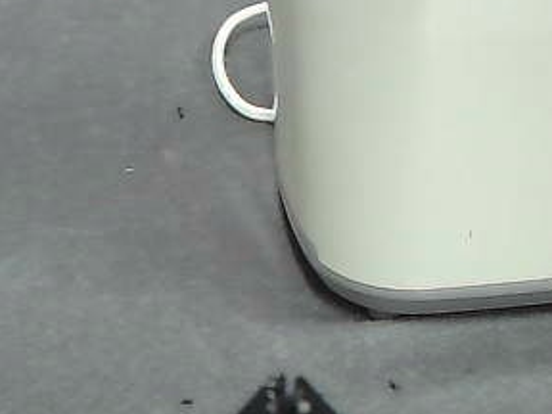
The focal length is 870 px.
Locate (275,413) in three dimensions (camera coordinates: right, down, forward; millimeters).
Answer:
(0, 28, 116)

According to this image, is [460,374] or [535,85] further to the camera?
[460,374]

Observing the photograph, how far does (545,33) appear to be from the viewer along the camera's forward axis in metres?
0.27

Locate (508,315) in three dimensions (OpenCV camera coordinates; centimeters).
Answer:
(9.0, 4.2, 33.4)

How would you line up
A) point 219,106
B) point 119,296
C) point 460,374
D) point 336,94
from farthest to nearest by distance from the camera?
point 219,106
point 119,296
point 460,374
point 336,94

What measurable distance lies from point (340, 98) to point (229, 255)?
11.8 cm

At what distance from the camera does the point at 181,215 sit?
1.358ft

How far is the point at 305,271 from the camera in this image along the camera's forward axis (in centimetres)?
36.8

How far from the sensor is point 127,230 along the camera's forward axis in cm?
40.5

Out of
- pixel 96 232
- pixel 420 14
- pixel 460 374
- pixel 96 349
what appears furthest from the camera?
pixel 96 232

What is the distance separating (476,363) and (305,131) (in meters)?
0.10

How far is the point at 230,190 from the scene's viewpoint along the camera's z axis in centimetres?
43.1

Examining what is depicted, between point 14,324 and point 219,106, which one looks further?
point 219,106

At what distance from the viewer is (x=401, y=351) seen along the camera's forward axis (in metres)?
0.32

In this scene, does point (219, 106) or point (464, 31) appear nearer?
point (464, 31)

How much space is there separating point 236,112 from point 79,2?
0.25 metres

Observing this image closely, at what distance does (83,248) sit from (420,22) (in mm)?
201

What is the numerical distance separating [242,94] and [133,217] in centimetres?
14.4

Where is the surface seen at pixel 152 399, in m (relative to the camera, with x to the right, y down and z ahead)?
(-0.044, 0.068, 0.308)

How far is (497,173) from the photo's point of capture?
0.29 m

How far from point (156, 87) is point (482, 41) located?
0.31 metres

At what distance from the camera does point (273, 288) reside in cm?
35.9

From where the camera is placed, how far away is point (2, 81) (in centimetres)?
56.9
